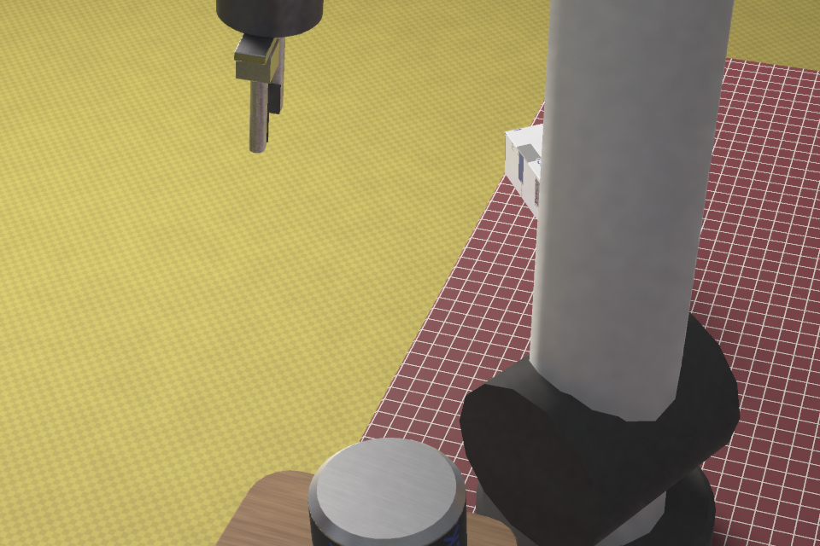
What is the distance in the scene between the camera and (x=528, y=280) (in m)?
1.099

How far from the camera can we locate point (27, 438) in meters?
2.346

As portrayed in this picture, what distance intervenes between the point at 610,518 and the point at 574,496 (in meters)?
0.021

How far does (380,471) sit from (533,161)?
1.753 feet

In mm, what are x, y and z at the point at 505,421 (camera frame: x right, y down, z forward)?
(50, 78, 814)

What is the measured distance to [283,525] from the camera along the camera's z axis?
791mm

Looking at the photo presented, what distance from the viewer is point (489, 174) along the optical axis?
286.0 cm

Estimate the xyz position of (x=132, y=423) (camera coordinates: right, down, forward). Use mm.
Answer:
(-424, 230, 2365)

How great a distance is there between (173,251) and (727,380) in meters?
1.967

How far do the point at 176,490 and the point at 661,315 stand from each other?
159.3 centimetres

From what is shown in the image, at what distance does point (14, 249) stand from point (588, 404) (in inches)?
82.50

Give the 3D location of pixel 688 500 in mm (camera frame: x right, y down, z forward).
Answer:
(159, 129, 879)

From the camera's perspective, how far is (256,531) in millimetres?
789

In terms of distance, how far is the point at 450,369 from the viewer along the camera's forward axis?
102.6cm

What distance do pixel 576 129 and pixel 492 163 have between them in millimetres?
2204

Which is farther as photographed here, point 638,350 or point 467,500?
point 467,500

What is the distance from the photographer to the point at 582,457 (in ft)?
2.545

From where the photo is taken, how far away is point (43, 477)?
7.482 feet

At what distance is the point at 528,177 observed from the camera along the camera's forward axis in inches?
45.36

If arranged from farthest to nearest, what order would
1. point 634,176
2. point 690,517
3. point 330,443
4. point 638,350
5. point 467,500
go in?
point 330,443 → point 467,500 → point 690,517 → point 638,350 → point 634,176

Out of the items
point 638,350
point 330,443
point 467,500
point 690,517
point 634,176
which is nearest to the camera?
point 634,176

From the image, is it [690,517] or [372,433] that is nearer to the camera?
[690,517]
